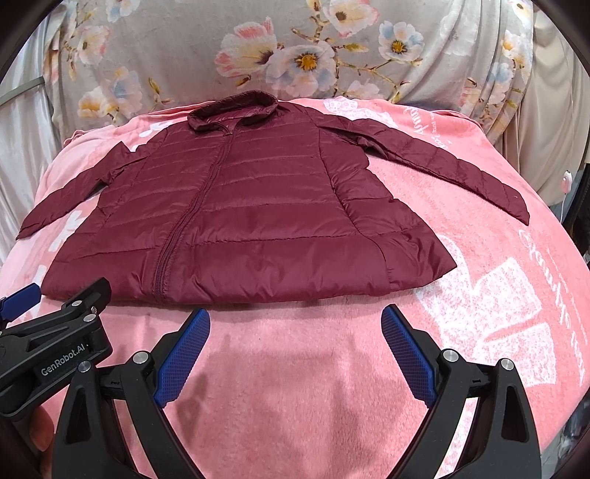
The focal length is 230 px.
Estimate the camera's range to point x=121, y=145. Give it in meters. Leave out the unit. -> 0.412
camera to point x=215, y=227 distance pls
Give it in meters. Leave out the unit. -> 0.208
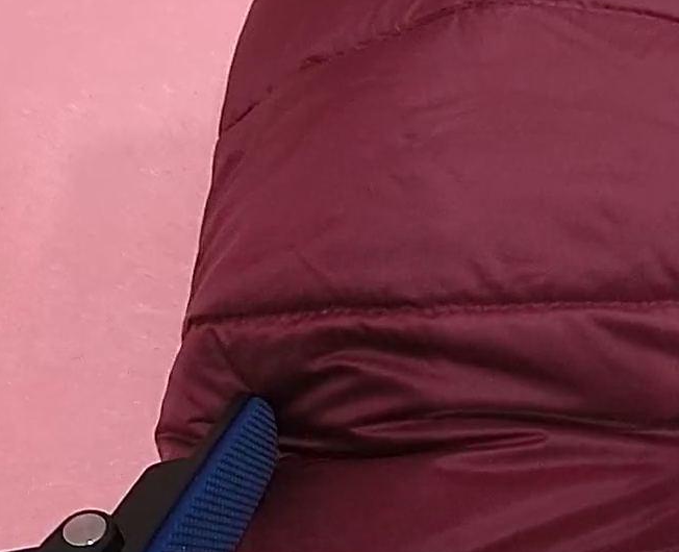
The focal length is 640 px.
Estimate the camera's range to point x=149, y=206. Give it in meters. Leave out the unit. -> 0.234
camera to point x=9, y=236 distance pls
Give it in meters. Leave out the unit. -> 0.241
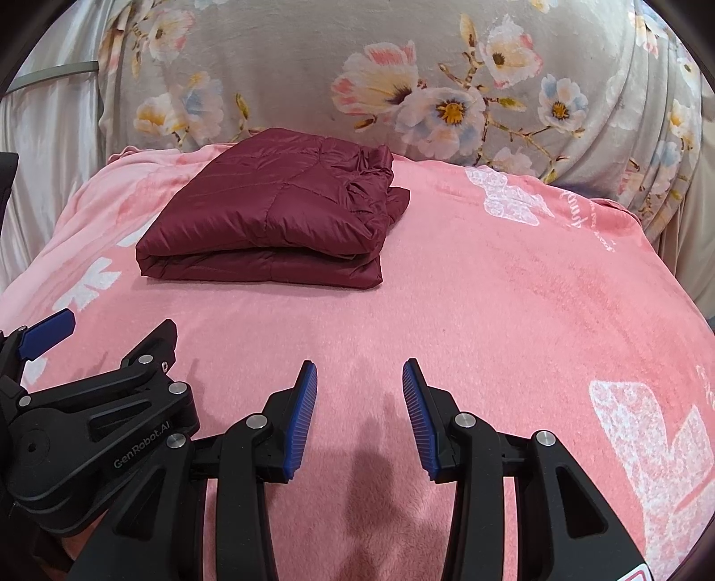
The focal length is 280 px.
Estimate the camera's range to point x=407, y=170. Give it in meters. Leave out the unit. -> 0.496
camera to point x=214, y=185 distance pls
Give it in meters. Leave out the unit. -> 0.241
